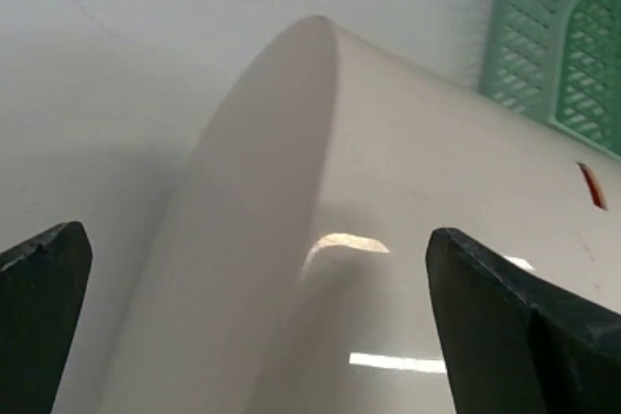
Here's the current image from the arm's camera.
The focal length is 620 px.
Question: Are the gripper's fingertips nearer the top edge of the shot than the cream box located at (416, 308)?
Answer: Yes.

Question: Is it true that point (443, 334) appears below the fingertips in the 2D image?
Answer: Yes.

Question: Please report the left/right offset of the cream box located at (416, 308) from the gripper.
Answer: From here, 1.7 in right.

